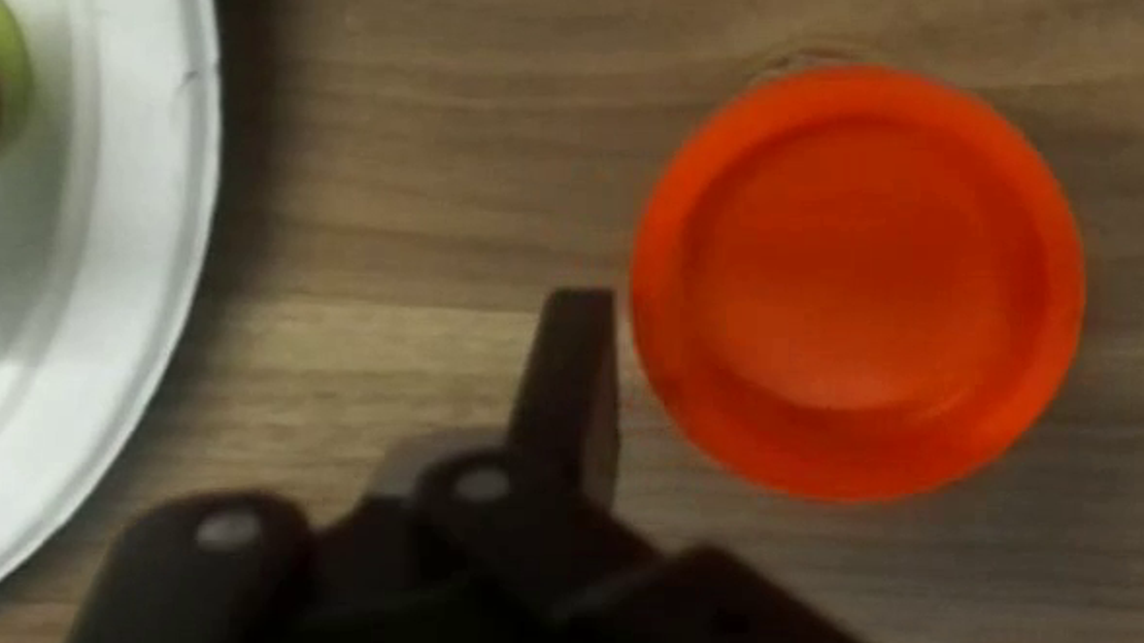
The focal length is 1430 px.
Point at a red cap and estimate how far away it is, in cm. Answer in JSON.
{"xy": [859, 284], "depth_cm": 16.4}
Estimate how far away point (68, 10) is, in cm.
20.0
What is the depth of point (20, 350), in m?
0.207
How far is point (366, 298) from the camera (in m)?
0.219
